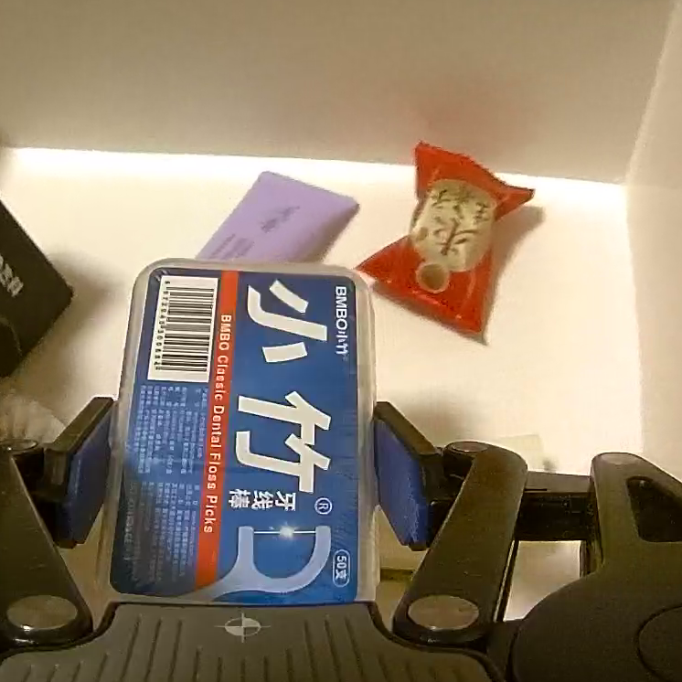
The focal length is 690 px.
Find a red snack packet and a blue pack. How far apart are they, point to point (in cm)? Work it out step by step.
Red snack packet: at (438, 268), depth ≈ 23.6 cm
Blue pack: at (245, 479), depth ≈ 11.5 cm
Gap across the image ≈ 7.7 cm
Depth gap = 23.6 − 11.5 = 12.1 cm
Distance = √(gap across the image² + depth gap²) = √(7.7² + 12.1²) = 14.3 cm
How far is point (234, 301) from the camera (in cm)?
13.5
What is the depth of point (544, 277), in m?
0.246
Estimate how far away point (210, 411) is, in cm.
12.3
